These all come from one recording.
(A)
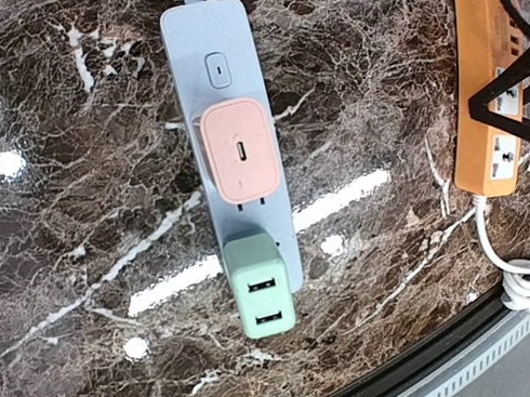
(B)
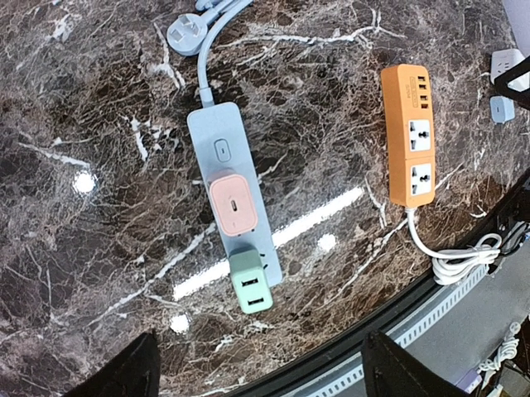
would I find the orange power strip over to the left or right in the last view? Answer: Right
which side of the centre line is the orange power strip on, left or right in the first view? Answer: Right
